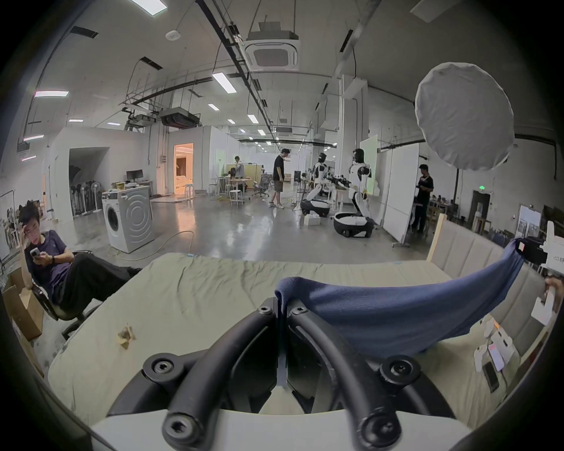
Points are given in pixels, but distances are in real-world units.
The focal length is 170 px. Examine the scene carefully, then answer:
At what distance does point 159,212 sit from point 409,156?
5.914 m

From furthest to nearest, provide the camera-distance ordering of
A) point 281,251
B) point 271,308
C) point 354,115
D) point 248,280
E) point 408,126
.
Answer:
point 408,126 → point 354,115 → point 281,251 → point 248,280 → point 271,308

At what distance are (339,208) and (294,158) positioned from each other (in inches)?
151.64

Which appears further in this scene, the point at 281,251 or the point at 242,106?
the point at 242,106

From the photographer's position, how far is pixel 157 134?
16.115 feet

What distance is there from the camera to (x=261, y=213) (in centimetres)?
418.0

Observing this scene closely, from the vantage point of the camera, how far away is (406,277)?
816mm

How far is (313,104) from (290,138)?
76.57 inches

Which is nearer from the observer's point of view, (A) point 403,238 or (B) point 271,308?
(B) point 271,308

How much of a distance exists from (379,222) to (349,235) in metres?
1.209

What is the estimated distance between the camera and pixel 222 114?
6120 mm

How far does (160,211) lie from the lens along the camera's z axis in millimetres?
3984

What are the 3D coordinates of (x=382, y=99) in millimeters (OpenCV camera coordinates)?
(4274, -5367, 4887)

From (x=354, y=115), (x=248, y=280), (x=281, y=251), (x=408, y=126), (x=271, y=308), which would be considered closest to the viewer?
(x=271, y=308)

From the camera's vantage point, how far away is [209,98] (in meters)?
5.217

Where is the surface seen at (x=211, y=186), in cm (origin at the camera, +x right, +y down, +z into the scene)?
(-288.2, -162.2, 637.2)

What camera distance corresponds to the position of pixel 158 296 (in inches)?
22.69

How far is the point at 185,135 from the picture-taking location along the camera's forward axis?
568.1 cm

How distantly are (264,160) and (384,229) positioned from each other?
5.561 meters

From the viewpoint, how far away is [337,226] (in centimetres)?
287.5

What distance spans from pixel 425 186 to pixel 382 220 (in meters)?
1.512

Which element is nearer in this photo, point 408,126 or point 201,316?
point 201,316

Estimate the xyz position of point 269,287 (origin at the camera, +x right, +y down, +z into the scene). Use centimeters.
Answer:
(-6.0, 28.9, 74.8)
